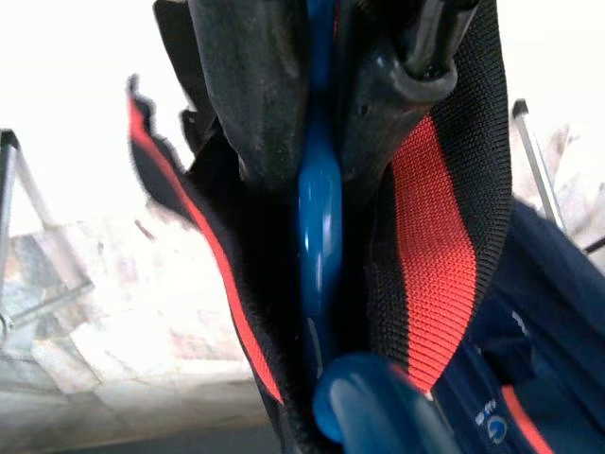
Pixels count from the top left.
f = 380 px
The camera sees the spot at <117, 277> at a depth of 103.6 cm.
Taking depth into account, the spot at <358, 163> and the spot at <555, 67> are 100.0 cm apart.
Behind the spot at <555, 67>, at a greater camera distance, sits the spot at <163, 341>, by 38.4 cm.
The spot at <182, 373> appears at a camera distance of 132.8 cm.
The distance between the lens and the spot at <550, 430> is 40.1 cm.
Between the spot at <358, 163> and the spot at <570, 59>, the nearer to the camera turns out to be the spot at <358, 163>.
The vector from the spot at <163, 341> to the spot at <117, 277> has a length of 29.6 cm.
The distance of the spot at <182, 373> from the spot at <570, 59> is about 143.0 cm.
